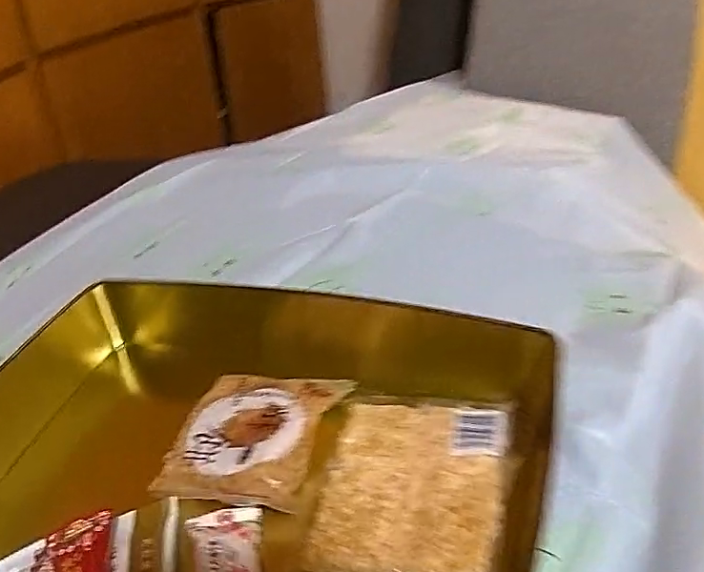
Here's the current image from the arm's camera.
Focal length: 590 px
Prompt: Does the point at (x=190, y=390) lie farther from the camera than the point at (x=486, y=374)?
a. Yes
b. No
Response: a

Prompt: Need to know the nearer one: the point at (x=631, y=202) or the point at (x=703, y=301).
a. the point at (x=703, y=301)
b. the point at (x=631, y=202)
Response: a

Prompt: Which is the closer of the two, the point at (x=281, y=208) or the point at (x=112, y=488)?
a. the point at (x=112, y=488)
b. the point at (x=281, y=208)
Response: a

